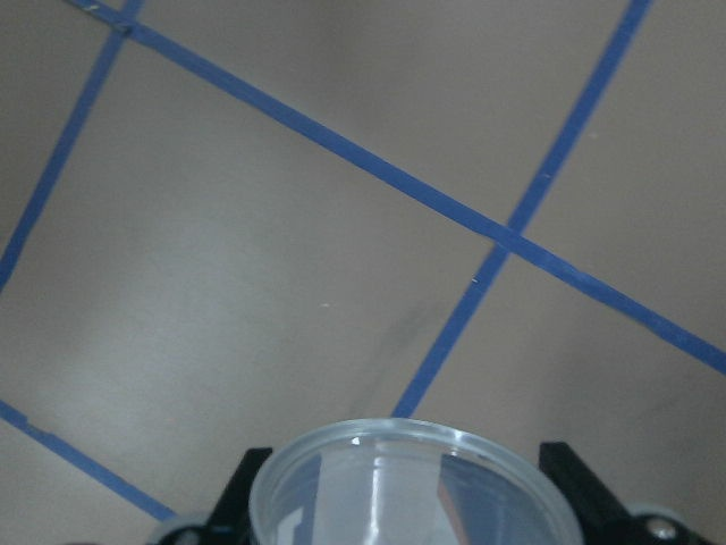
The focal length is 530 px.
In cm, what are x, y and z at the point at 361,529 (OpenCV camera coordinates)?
(-0.1, 8.1, 16.5)

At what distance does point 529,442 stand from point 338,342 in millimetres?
118

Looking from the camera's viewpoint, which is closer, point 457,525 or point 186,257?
point 457,525

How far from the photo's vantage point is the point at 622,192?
0.28 metres

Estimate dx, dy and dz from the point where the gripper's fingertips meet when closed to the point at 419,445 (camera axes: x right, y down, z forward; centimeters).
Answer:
(0.5, -0.3, 0.7)

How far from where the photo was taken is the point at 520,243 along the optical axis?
28.3 centimetres

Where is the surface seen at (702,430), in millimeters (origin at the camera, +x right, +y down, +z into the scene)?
(179, 84, 278)

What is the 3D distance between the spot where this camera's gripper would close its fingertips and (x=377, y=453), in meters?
0.01

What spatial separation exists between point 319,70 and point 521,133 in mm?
114

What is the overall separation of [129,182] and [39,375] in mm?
129

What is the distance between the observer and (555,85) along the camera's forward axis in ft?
0.91

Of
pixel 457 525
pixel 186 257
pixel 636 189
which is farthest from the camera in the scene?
pixel 186 257

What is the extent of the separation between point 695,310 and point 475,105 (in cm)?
15.8

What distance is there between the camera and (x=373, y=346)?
29.4cm

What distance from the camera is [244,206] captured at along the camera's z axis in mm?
297

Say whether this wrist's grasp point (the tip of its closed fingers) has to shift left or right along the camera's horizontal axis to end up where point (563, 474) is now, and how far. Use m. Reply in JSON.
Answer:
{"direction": "right", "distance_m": 0.038}

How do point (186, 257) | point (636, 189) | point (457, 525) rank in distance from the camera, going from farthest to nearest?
point (186, 257) > point (636, 189) > point (457, 525)

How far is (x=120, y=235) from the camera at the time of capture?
305 mm

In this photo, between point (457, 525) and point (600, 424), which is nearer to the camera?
point (457, 525)

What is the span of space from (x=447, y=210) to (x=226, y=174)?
125 millimetres

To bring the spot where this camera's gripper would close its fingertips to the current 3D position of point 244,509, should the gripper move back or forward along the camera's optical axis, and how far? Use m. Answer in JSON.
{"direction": "back", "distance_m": 0.041}

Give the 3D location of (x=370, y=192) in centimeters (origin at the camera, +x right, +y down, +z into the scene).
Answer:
(0.3, -4.4, 28.9)

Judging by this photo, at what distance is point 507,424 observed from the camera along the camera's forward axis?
0.947 ft

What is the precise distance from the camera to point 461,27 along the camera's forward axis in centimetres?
27.9

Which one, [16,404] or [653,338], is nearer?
[653,338]

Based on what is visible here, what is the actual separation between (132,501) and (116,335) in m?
0.10

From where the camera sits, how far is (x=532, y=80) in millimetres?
277
